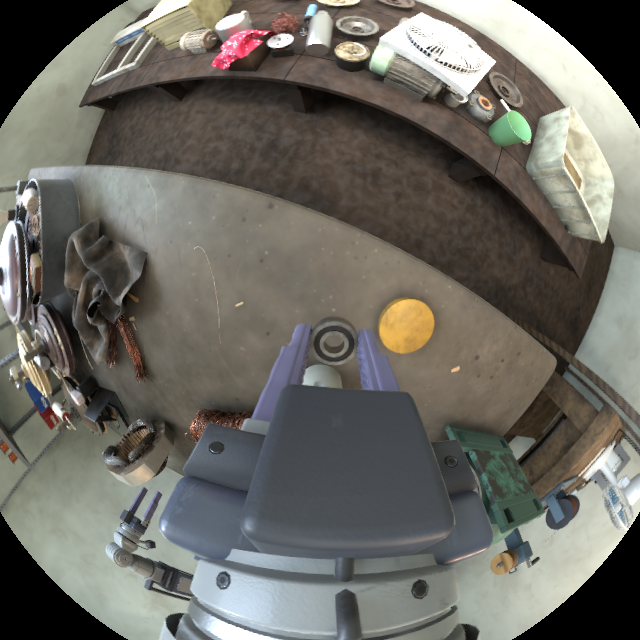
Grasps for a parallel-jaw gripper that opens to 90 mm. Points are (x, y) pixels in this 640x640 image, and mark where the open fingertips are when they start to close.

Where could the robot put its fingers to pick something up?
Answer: [[374, 347], [434, 300]]

